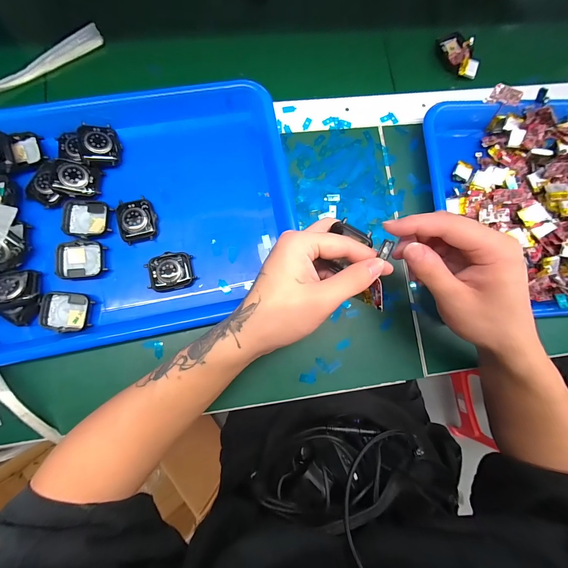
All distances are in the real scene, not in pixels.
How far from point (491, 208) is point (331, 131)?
0.197 meters

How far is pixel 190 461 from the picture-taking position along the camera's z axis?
888mm

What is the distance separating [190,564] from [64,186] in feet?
1.229

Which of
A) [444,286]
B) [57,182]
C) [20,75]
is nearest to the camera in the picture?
[444,286]

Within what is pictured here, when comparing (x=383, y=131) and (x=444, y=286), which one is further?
(x=383, y=131)

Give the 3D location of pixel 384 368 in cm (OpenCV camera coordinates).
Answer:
(10.9, 9.2, 29.2)

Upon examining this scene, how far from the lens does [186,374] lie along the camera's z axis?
0.200 m

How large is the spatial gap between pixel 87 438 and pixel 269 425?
248 mm

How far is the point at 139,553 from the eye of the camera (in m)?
0.242

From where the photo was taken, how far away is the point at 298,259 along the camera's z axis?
191 millimetres

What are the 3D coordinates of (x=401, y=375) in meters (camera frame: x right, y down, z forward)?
(0.129, 0.100, 0.294)

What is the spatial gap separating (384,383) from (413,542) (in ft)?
0.468

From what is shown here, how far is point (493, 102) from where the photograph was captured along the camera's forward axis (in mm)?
308

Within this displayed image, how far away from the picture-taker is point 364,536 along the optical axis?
11.00 inches

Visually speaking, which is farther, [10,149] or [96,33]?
[96,33]

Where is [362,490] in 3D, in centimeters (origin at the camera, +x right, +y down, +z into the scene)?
(8.9, 23.4, 30.4)

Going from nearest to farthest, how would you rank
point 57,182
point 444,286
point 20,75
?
point 444,286 < point 57,182 < point 20,75

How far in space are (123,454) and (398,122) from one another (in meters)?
0.441

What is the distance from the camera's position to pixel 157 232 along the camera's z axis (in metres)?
0.288

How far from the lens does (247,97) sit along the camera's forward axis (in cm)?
29.4

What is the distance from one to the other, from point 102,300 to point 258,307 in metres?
0.191

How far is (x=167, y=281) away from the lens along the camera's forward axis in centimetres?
27.5
